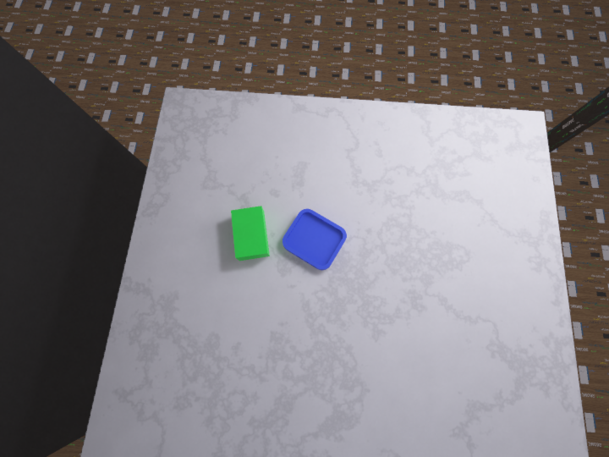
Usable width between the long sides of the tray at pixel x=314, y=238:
76 mm
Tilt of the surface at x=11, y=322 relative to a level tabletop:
90°
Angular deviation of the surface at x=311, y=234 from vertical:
90°
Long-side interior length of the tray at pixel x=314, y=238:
88 mm
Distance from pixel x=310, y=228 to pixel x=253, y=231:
108 mm
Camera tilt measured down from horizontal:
75°
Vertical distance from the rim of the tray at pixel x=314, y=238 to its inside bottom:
8 mm
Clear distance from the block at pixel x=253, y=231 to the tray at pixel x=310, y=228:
28 mm
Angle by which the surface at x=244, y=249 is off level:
0°
